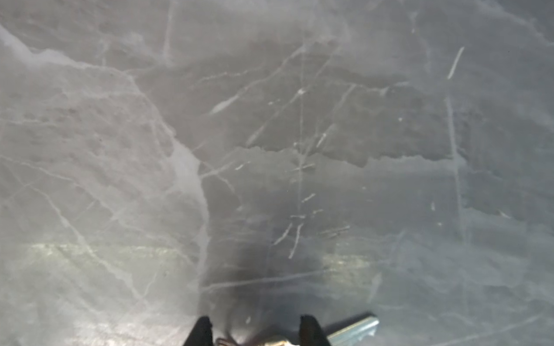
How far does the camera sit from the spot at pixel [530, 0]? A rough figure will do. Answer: Approximately 11 centimetres
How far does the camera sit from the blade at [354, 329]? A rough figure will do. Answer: Approximately 12 centimetres
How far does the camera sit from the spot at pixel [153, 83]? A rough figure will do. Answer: Approximately 10 centimetres
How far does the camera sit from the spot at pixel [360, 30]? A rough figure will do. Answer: Approximately 11 centimetres
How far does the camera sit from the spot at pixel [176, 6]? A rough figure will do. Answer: Approximately 10 centimetres
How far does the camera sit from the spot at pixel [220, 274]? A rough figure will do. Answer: Approximately 11 centimetres
